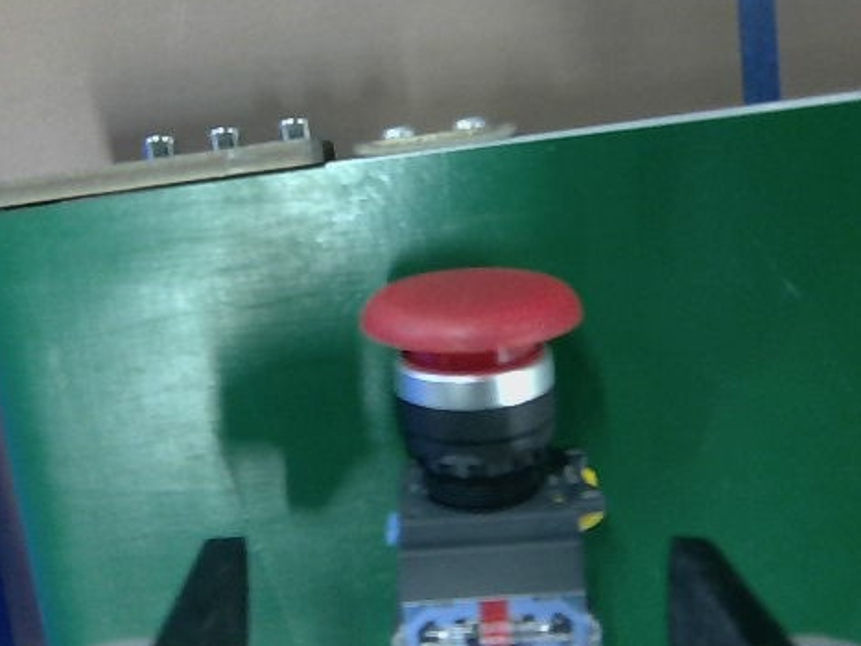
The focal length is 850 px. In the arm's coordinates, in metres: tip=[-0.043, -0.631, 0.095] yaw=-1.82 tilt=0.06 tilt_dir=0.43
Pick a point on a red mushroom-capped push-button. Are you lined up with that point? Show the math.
Red mushroom-capped push-button: pixel (467, 318)
Where the gripper would land: (467, 568)
Gap right in the image ≈ 0.001 m
Gap up in the image ≈ 0.048 m
Image right, in the arm's axes = (cos(yaw), sin(yaw)) = (cos(-1.82), sin(-1.82)) = (-0.247, -0.969)
Image up, in the arm's axes = (-sin(yaw), cos(yaw)) = (0.969, -0.247)
Move = gap right · image right + gap up · image up = 0.001 · (-0.247, -0.969) + 0.048 · (0.969, -0.247) = (0.046, -0.013) m
New position = tip + move = (-0.043, -0.631) + (0.046, -0.013) = (0.003, -0.644) m
Distance to move = √(0.046² + (-0.013)²) = 0.048 m
Lined up (within 0.02 m)? 0.048 ≥ 0.02, so no
